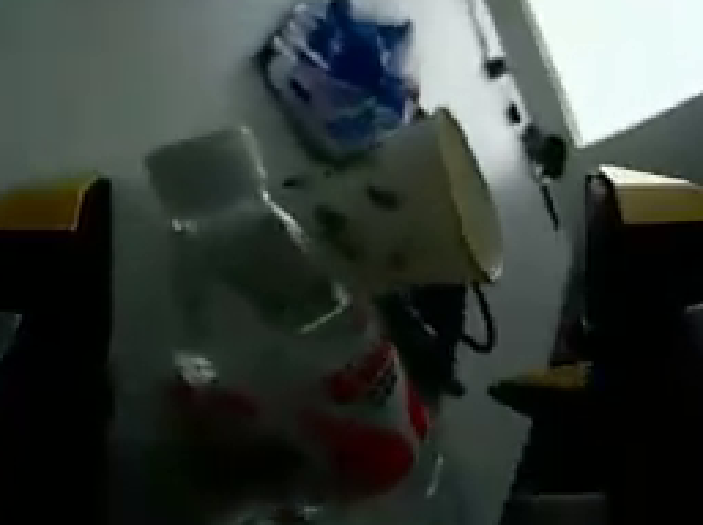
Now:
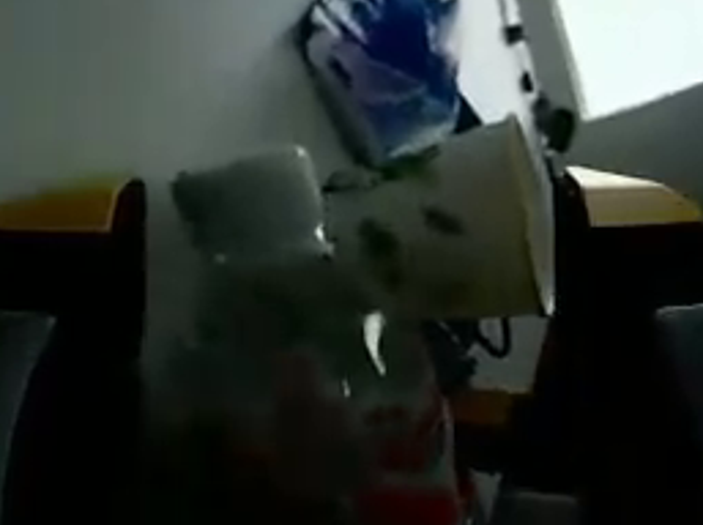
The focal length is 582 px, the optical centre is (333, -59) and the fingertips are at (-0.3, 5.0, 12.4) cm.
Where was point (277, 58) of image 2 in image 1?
[241, 83]
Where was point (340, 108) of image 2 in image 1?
[301, 122]
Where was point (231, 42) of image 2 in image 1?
[195, 71]
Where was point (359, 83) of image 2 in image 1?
[319, 101]
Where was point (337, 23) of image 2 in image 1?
[296, 50]
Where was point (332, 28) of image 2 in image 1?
[290, 54]
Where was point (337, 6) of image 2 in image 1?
[296, 36]
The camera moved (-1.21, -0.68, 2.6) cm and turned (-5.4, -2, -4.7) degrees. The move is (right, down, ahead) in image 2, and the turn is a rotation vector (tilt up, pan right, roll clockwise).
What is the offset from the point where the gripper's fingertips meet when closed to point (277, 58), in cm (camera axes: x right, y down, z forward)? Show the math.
Same point in image 1: (241, 83)
Lens distortion: too large to triangulate
Depth: about 24.6 cm
Right of the camera: about -2.4 cm
Down from the camera: about 5.1 cm
Offset = (right, down, depth) - fingertips = (-2.4, 5.1, 24.6) - (-0.3, 5.0, 12.4) = (-2.1, 0.1, 12.2) cm
Between the fingers? no
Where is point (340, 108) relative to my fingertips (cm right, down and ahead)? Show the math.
Same point in image 1: (301, 122)
Lens distortion: too large to triangulate
Depth: about 27.2 cm
Right of the camera: about 0.3 cm
Down from the camera: about 8.0 cm
Offset = (right, down, depth) - fingertips = (0.3, 8.0, 27.2) - (-0.3, 5.0, 12.4) = (0.6, 3.0, 14.8) cm
Between the fingers? no
